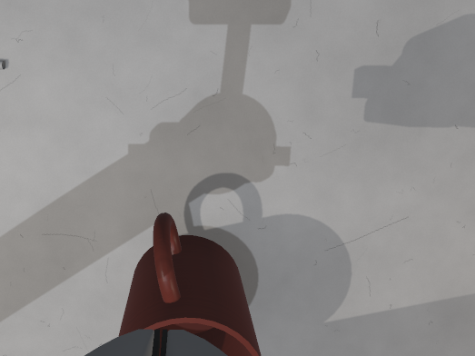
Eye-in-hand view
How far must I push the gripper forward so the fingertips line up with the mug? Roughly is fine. 92mm
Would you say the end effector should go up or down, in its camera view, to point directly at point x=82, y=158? up
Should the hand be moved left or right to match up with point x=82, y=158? left
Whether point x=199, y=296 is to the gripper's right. yes
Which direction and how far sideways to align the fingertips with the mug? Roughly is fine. right by 14mm
